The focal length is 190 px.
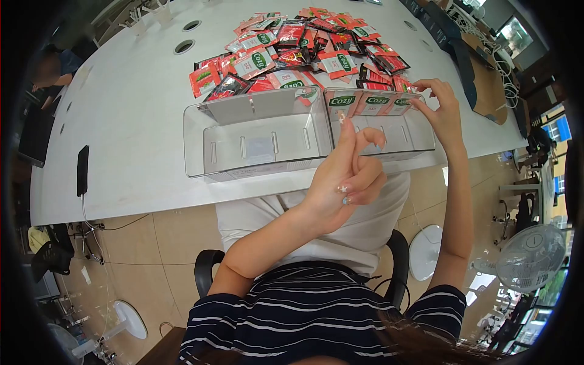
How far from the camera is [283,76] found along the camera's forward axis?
320 mm

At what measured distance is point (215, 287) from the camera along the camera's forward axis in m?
0.257

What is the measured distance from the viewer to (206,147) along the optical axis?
0.298 metres

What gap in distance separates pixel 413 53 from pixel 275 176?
604mm

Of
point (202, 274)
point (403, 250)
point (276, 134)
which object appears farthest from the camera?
point (403, 250)

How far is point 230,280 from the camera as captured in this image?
0.268m

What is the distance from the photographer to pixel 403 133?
1.086 ft

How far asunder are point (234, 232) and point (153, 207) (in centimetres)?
22.5

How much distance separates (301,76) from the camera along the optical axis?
326mm

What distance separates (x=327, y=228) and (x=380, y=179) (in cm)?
7.5

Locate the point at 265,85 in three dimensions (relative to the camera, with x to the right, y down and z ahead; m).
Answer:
(-0.057, -0.182, 0.319)

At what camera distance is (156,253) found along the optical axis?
36.78 inches

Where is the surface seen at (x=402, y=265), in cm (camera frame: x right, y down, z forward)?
(31.2, 24.4, 43.9)

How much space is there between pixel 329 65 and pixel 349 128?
0.253 meters

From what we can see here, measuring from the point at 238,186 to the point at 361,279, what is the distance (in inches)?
16.20

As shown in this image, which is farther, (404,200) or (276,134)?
(404,200)

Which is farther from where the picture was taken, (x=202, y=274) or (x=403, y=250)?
(x=403, y=250)

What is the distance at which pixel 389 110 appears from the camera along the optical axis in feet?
1.023

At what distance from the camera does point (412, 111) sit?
13.57 inches

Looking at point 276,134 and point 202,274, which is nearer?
point 276,134

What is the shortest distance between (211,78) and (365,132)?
326 millimetres

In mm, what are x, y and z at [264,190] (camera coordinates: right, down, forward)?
(-51, 15, 297)

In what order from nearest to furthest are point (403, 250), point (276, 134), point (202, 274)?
point (276, 134)
point (202, 274)
point (403, 250)
